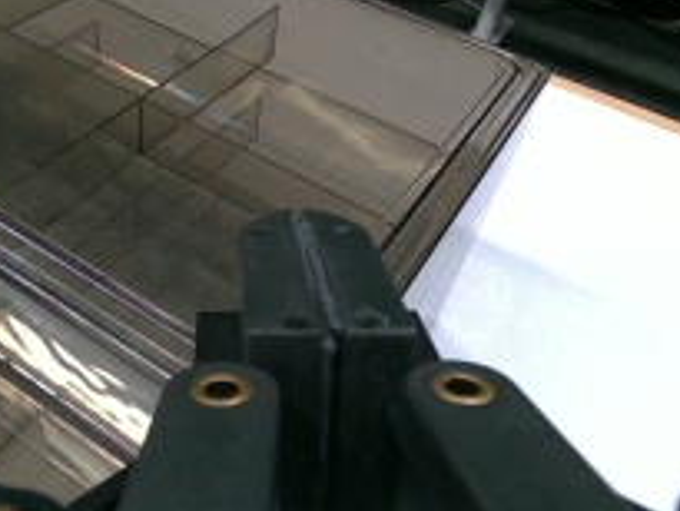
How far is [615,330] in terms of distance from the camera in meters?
0.276

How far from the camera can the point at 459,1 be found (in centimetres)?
195.7

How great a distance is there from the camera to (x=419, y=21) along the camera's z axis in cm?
19.9

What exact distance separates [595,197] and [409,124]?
14.9cm

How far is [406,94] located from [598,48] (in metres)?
1.892

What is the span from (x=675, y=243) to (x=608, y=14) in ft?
6.402

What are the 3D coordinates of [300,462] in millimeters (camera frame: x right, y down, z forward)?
(-5, 22, 79)

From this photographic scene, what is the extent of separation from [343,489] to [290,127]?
14.7 centimetres

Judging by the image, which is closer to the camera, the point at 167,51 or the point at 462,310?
the point at 167,51

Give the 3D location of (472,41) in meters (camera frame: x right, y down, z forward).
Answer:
(0.034, -0.056, 0.194)

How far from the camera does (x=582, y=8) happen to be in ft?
6.738

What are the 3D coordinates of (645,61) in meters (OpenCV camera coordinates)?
(0.753, -0.489, 1.907)

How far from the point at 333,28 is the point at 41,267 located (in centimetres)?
13.6

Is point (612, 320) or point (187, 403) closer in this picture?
point (187, 403)

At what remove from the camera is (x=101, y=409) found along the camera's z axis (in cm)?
11.4

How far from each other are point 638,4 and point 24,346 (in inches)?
86.48

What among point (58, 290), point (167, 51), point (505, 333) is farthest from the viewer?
point (505, 333)

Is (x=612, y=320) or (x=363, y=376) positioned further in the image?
(x=612, y=320)

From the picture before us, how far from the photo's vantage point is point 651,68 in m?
1.895

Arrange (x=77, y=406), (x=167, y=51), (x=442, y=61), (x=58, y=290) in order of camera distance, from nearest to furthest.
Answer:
(x=58, y=290) → (x=77, y=406) → (x=442, y=61) → (x=167, y=51)

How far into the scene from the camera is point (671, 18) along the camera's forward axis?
2.020 metres

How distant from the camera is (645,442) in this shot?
24.5 centimetres

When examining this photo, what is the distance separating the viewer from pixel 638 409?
0.831 feet
